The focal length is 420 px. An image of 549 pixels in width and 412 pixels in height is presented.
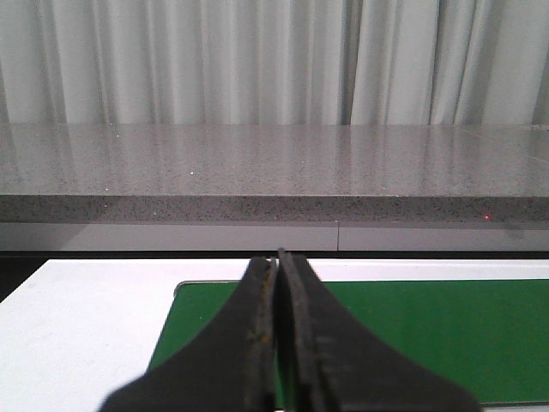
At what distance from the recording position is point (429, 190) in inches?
22.86

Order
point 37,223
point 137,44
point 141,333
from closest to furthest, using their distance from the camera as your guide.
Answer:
point 141,333 < point 37,223 < point 137,44

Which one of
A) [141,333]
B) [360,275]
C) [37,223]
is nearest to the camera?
[141,333]

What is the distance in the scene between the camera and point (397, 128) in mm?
1078

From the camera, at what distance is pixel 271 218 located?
583 millimetres

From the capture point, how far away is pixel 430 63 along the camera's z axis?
3.552 feet

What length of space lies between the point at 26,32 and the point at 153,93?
0.34m

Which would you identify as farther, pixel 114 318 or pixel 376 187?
pixel 376 187

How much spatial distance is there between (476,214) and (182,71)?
81.5 cm

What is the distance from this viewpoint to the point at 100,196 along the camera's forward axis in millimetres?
576

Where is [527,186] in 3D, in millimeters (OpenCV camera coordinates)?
(354, -1, 594)

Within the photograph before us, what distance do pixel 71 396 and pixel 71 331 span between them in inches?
3.78

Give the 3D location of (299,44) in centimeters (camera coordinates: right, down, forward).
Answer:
(6.3, -36.8, 108.6)

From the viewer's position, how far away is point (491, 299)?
14.79 inches

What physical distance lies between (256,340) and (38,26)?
1.23 meters

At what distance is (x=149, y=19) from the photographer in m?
1.06

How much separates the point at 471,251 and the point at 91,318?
50.3 centimetres

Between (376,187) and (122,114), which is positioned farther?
(122,114)

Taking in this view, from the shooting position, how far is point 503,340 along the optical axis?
0.32 m

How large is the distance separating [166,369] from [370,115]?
3.721ft

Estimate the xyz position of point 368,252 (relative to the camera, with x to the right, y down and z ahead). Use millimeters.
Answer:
(133, 94, 601)

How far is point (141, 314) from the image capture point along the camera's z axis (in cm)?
47.4

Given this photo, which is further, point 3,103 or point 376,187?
point 3,103
